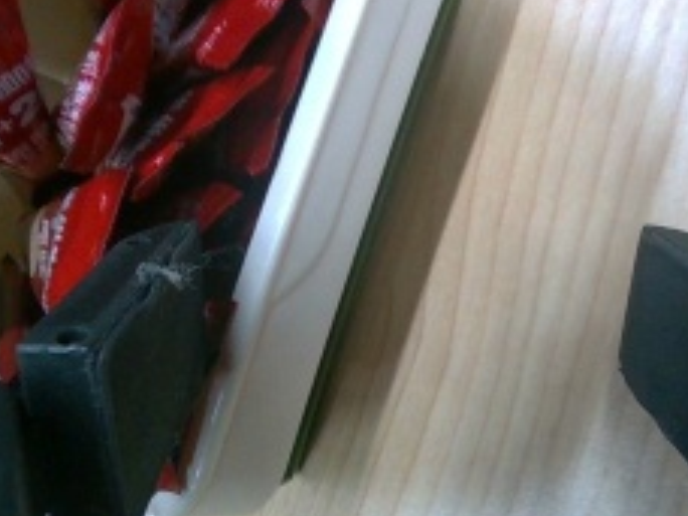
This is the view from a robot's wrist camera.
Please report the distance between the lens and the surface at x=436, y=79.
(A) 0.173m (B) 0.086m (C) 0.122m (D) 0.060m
(A)
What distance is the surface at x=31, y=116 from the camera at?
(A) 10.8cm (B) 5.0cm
(A)
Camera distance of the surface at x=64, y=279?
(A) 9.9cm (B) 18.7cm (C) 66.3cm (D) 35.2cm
(A)
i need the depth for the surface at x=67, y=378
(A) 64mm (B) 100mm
(A)
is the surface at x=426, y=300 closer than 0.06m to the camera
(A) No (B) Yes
(A)
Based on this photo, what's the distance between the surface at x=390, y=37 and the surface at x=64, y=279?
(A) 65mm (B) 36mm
(A)
